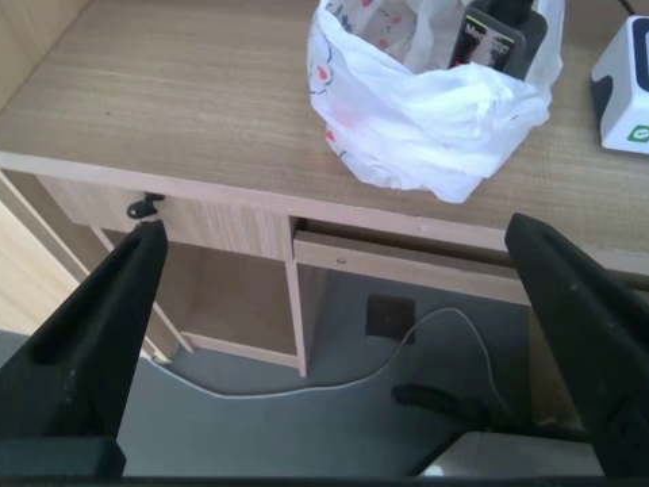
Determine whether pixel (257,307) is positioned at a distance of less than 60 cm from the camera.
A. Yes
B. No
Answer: B.
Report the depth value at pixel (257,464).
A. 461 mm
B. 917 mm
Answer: B.
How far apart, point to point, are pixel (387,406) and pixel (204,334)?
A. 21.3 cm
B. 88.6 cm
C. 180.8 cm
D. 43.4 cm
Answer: D.
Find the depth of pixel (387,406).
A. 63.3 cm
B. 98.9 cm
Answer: B.
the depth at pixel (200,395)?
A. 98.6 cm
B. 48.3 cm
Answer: A.
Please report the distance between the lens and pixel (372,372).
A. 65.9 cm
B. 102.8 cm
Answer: B.
